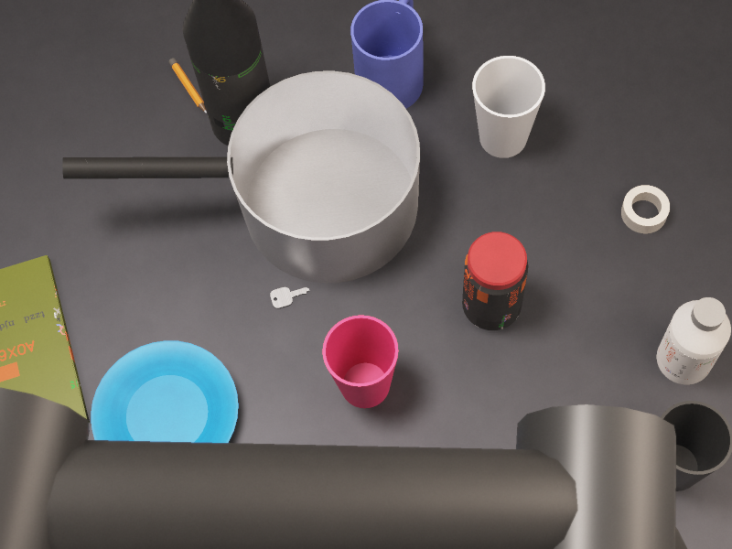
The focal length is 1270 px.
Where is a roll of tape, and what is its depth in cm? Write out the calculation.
Position in the image: (648, 196)
Edge pixels: (638, 231), (652, 187)
Size in pixels = √((652 − 638)² + (231 − 187)²) = 46 px
Physical size ≈ 5.3 cm
Distance = focal length × physical size ÷ size in pixels = 1270 × 5.3 ÷ 46 = 146.3 cm
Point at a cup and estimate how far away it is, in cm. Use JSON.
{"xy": [361, 359], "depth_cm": 132.3}
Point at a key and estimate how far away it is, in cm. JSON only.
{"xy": [285, 296], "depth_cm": 136.6}
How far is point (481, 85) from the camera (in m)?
1.37
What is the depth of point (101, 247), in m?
1.40
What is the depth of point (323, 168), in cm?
142.7
